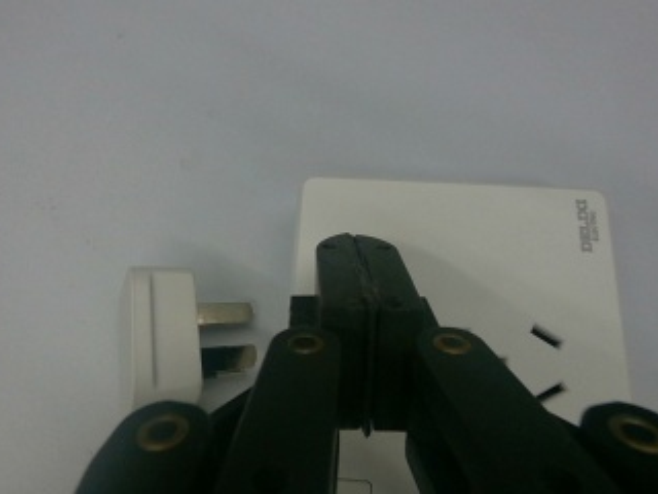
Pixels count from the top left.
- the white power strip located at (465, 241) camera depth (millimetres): 119
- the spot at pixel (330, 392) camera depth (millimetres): 62
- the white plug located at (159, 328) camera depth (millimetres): 104
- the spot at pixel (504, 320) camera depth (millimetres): 114
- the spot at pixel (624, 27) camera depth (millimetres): 167
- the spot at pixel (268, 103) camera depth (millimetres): 159
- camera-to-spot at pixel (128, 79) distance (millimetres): 163
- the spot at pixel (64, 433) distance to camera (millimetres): 129
